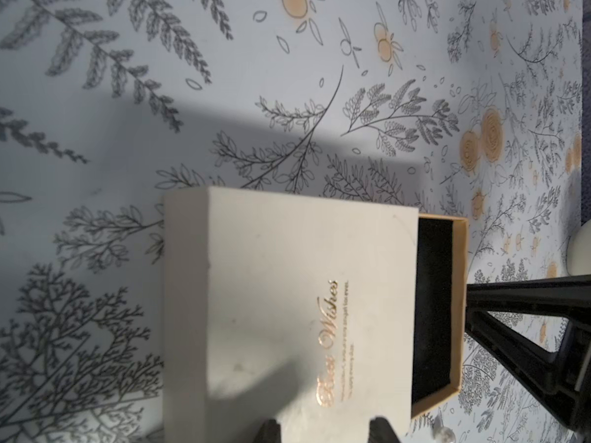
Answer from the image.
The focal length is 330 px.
Measured from the camera, the spot at 458,121 is 226 millimetres away.
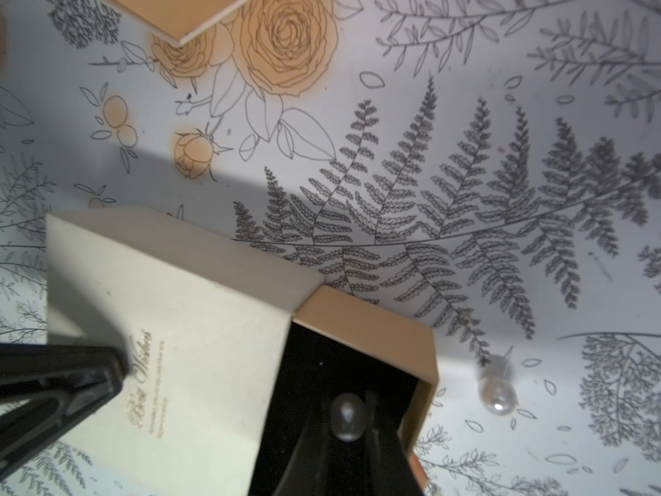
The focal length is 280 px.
Measured from the camera, the spot at 599,313 is 95 millimetres away.
